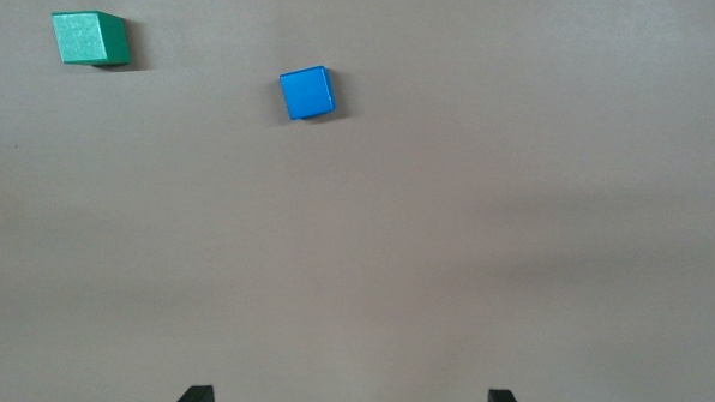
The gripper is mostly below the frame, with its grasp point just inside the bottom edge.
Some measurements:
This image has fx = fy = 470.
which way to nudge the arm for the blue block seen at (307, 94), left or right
Left
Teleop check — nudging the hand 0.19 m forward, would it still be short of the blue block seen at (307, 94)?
Yes
